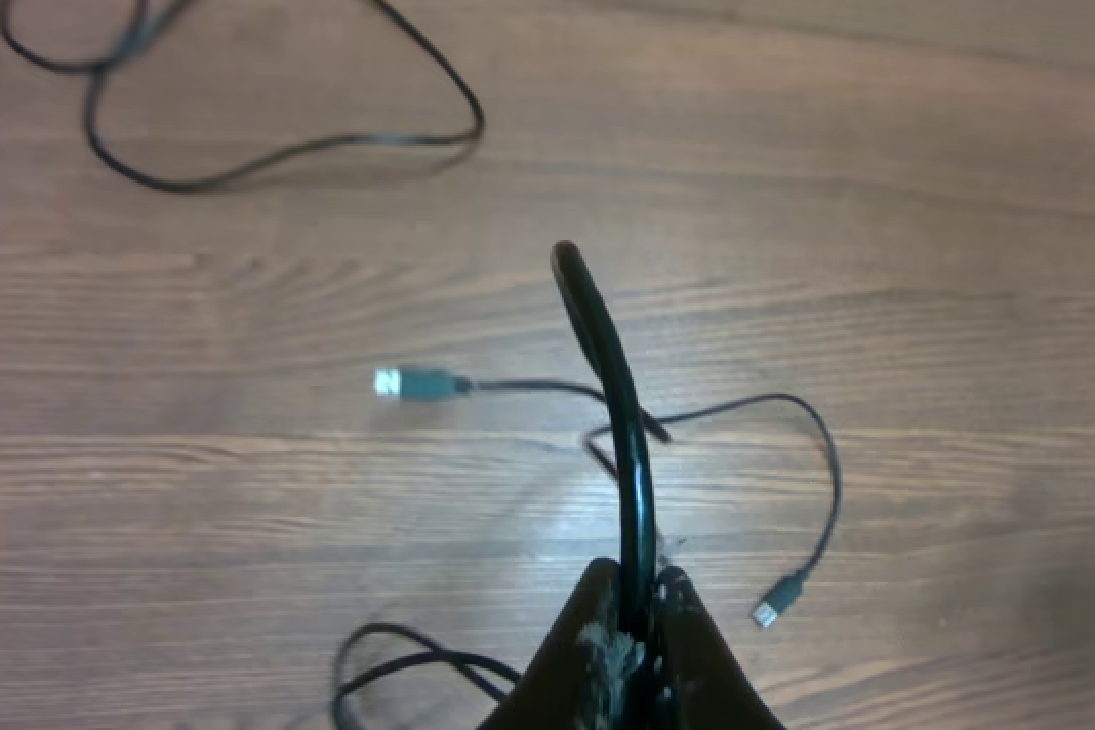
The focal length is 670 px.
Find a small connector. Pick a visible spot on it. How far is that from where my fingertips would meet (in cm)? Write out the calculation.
Where the fingertips would meet: at (641, 597), depth ≈ 9.5 cm
Small connector: at (784, 593), depth ≈ 45.6 cm
Ahead = object depth - fingertip depth = 45.6 - 9.5 = 36.1 cm
Right of the fingertips ≈ 9.4 cm
Down from the fingertips ≈ 12.5 cm
Total distance = √(ahead² + right² + down²) = √(36.1² + 9.4² + 12.5²) = 39.3 cm
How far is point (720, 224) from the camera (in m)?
0.535
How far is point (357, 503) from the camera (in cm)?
41.9
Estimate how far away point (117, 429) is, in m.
0.402
